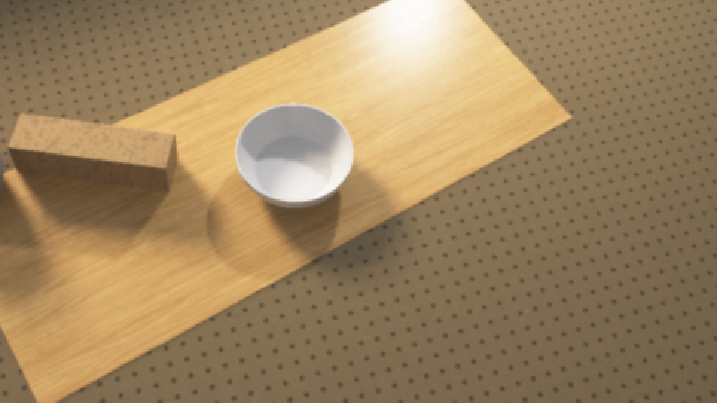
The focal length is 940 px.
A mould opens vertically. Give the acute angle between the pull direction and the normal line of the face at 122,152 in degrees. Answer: 0 degrees
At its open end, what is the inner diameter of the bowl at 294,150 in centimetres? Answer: 11.9 cm
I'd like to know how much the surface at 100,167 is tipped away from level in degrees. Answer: 89 degrees
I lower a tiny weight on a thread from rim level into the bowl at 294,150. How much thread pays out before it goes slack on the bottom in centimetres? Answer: 3.3 cm
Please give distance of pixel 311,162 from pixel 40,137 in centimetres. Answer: 27.7 cm
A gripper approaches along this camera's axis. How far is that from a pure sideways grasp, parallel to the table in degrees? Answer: 59 degrees
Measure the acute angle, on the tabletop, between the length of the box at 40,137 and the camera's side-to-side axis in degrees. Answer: 6 degrees
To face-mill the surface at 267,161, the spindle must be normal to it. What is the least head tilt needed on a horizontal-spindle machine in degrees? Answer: 90 degrees
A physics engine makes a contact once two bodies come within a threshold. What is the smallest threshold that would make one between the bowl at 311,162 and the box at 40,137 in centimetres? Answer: 6.3 cm
